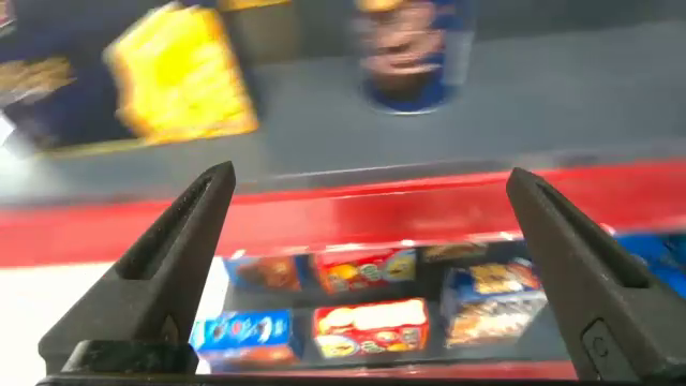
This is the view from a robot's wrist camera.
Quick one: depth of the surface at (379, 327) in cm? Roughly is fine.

That's 38 cm.

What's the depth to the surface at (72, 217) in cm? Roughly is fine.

It's about 23 cm away.

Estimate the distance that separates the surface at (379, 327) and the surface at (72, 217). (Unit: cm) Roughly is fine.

Best guess: 30 cm.

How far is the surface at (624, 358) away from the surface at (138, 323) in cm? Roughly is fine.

That's roughly 10 cm.

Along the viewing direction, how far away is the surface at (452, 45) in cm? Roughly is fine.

Roughly 21 cm.

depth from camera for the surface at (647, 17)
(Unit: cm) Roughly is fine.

Its depth is about 27 cm.

